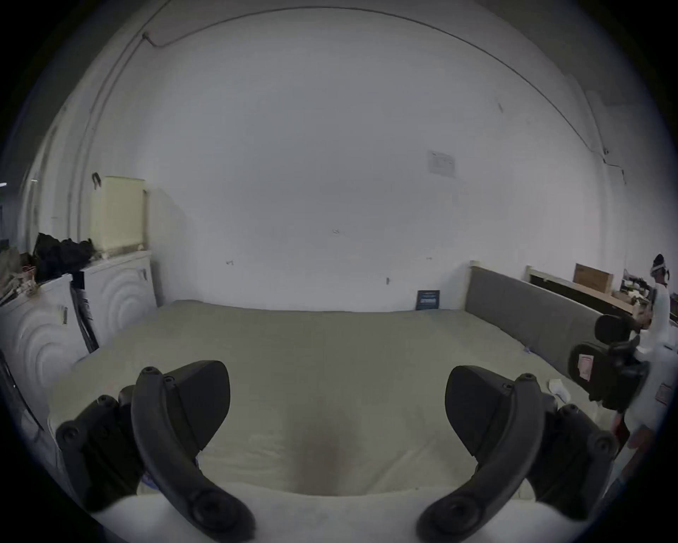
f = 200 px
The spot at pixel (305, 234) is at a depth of 43.7 inches.
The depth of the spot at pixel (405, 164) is 41.7 inches.
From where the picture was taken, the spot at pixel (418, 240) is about 45.9 inches away.
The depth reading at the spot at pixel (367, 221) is 44.1 inches.
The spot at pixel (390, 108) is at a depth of 38.0 inches.
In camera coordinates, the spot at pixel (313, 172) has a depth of 40.9 inches.
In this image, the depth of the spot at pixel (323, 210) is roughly 42.9 inches.
